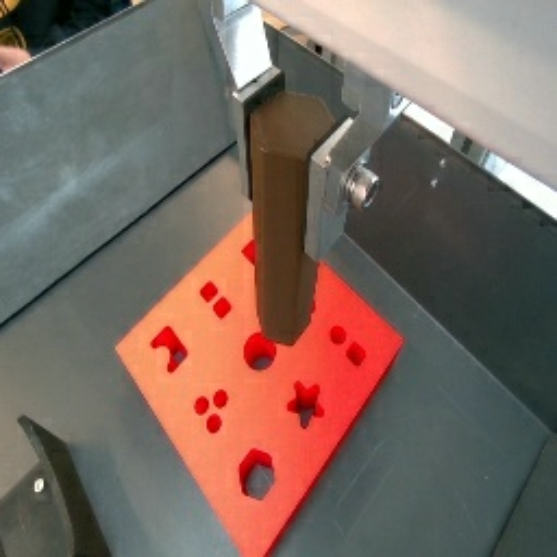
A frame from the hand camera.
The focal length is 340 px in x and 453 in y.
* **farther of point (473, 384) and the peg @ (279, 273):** Point (473, 384).
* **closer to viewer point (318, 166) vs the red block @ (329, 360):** Point (318, 166).
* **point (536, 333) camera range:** 33.9 cm.
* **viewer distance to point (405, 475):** 35.6 cm.
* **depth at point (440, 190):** 35.3 cm.
